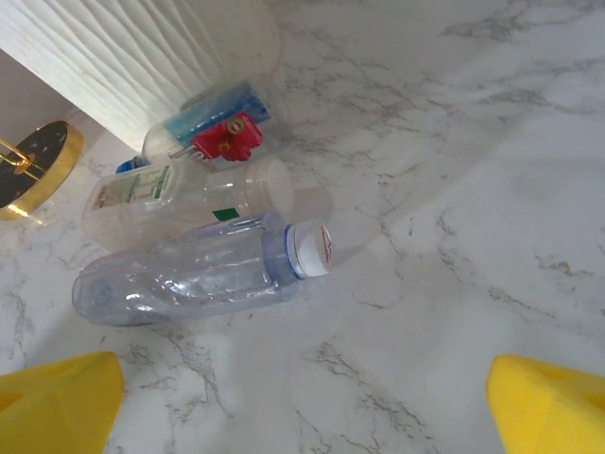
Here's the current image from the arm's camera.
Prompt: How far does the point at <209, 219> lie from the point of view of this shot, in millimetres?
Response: 260 mm

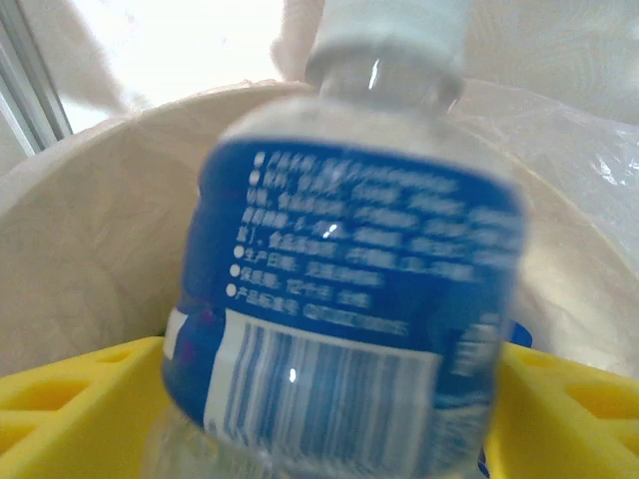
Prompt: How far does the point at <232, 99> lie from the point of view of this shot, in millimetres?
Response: 172 mm

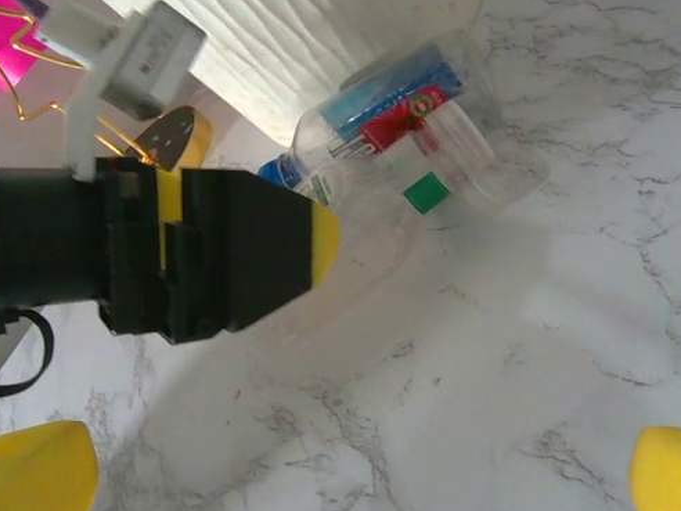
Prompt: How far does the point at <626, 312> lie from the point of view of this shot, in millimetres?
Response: 214 mm

